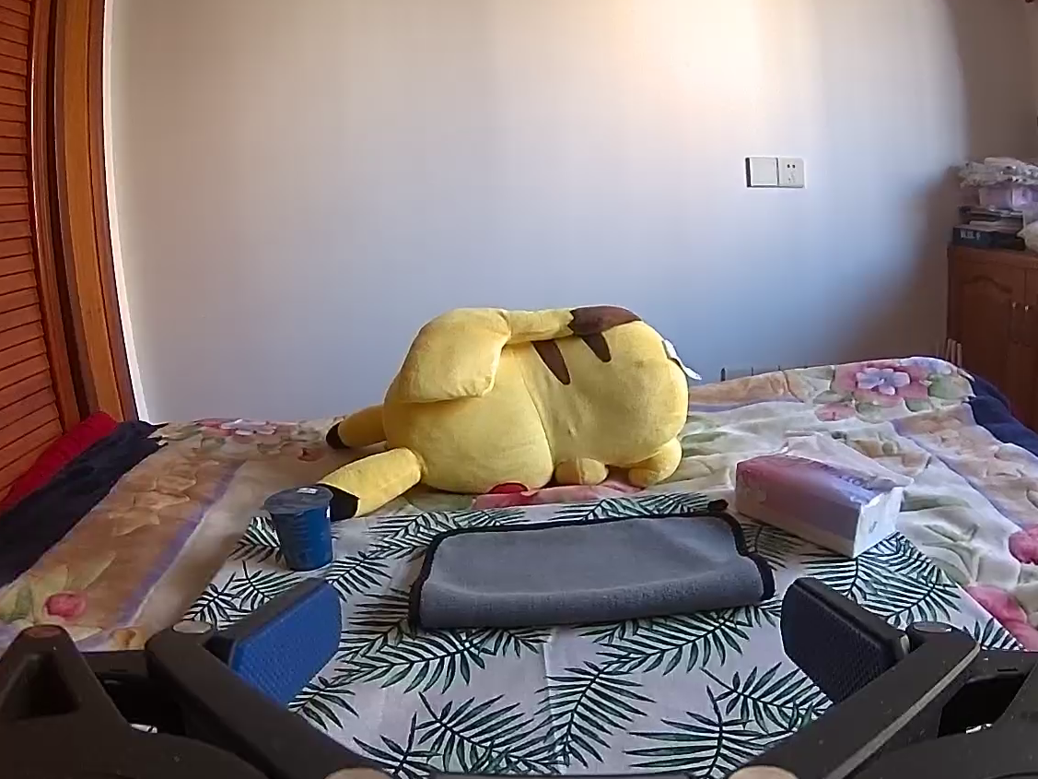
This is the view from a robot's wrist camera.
What is the distance between the small blue cup located at x=299, y=525 and the yellow plush toy located at x=532, y=410, measured point to point? Give it in centimeters. A rough figure will do. Use a full sentence.
Answer: The real-world distance between the small blue cup and the yellow plush toy is approximately 33 cm.
From the leaf-patterned cloth located at x=523, y=701, how far is the grey towel located at x=592, y=572? Give it in centimeters. A rough figure will do. Use a full sentence.
Answer: Between the leaf-patterned cloth and the grey towel, the distance is 17 cm.
depth from camera for the tissue pack
Give it in centimeters. A rough figure will do. Use a full sentence.
Answer: The estimated depth of the tissue pack from the camera is 61 cm.
depth of the yellow plush toy
Give it in centimeters. A rough figure will do. Use a full sentence.
Answer: Relative to the camera, the yellow plush toy sits at a depth of 83 cm.
The tissue pack — how wide is it in reality? Give it in centimeters. A rough figure will do. Use a full sentence.
Answer: Width-wise, the tissue pack comes in at 8 cm.
